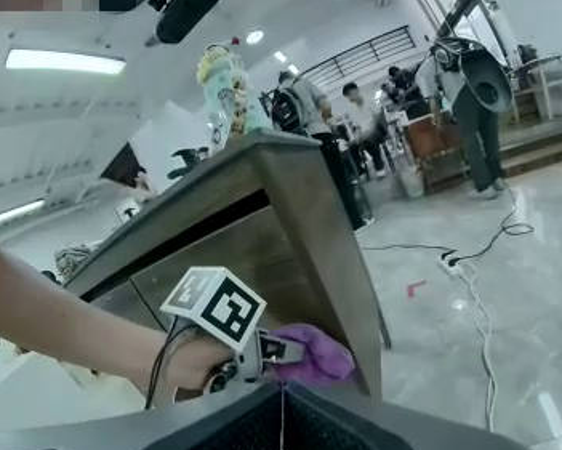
Tell me how far into the scene the point at (x=175, y=233) sits, measured from the camera. Answer in a sentence.
In this image, the depth of the point at (x=175, y=233) is roughly 1.2 feet.
Which is further into the scene, the point at (x=413, y=127) or the point at (x=112, y=157)? Answer in a sentence.
Out of the point at (x=413, y=127) and the point at (x=112, y=157), the one further from the camera is the point at (x=112, y=157).
Which object, the point at (x=437, y=183) or the point at (x=178, y=364), has more distance to the camera? Answer in a sentence.
Of the point at (x=437, y=183) and the point at (x=178, y=364), the camera is farther from the point at (x=437, y=183).
In the actual world, the point at (x=437, y=183) is how far from the point at (x=159, y=159)? Answer in a sentence.
The point at (x=159, y=159) lies at a distance from the point at (x=437, y=183) of about 12.5 feet.
please estimate depth for the point at (x=428, y=208)
Answer in a sentence.
The photo places the point at (x=428, y=208) at a depth of 6.4 feet.
Estimate the distance that separates the point at (x=112, y=157) and the point at (x=178, y=364). Answer in a sentence.
Going straight from the point at (x=112, y=157) to the point at (x=178, y=364) covers 16.3 feet.
How much distance separates the camera from the point at (x=159, y=159)? Answer in a sentence.
The camera is separated from the point at (x=159, y=159) by 11.9 feet.
What's the 3D distance the point at (x=413, y=127) to the point at (x=175, y=233)? Answer in a sentence.
The vector from the point at (x=413, y=127) to the point at (x=175, y=233) has a length of 8.2 feet.
